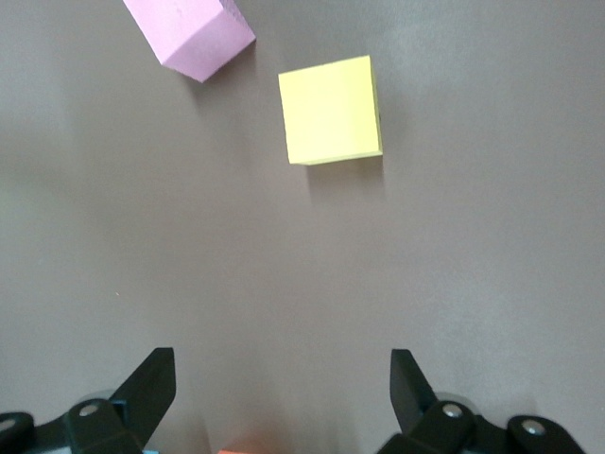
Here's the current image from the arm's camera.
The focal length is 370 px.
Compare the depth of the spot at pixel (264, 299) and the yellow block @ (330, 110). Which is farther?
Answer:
Ranking the spot at pixel (264, 299) and the yellow block @ (330, 110) by depth, the farther comes out as the spot at pixel (264, 299).
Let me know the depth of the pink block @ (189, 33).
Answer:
The camera sees the pink block @ (189, 33) at a depth of 26.0 cm.
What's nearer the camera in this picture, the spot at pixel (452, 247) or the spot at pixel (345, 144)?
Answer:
Of the spot at pixel (452, 247) and the spot at pixel (345, 144), the one in front from the camera's view is the spot at pixel (345, 144).
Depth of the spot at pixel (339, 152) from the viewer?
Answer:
From the viewpoint of this photo, the spot at pixel (339, 152) is 24.6 cm away.
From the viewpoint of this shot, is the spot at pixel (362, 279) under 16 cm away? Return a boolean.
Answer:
False
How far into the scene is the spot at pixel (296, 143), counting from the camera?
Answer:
The spot at pixel (296, 143) is at a depth of 25.3 cm.
